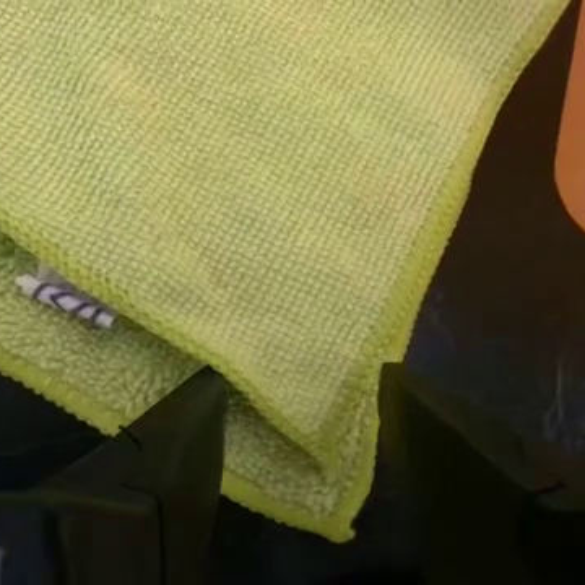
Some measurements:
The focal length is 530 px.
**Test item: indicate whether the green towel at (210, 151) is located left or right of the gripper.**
Left

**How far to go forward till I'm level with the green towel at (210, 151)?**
2.8 cm

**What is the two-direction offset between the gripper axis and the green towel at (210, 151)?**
2.0 cm left; 4.4 cm up

